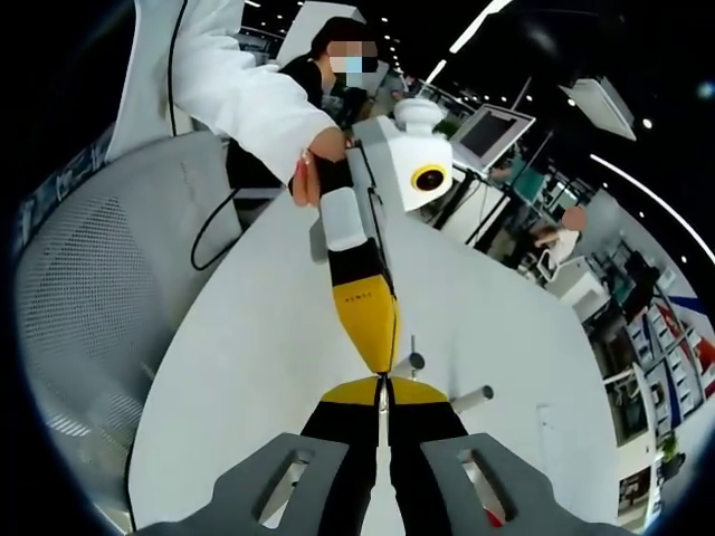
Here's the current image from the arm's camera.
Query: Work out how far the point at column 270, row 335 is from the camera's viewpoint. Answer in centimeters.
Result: 24.0
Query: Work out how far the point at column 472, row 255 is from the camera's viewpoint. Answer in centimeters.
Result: 58.9
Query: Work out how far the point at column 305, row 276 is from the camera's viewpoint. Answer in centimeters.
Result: 31.8
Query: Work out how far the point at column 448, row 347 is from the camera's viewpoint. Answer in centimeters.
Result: 33.7
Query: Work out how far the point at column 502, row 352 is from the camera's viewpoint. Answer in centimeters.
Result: 37.9
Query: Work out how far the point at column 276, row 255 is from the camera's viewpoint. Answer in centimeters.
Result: 32.1
